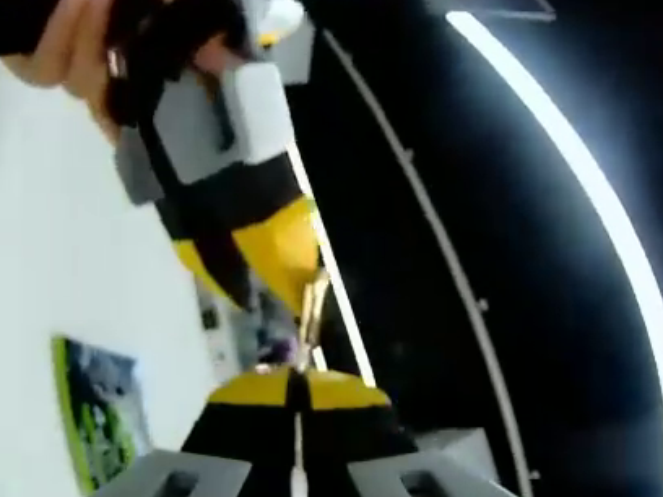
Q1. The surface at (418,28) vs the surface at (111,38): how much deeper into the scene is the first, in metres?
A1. Depth difference is 2.64 metres.

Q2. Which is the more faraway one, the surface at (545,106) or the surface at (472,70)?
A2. The surface at (472,70) sits farther back.

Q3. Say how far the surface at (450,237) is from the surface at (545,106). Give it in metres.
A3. approx 1.56 metres

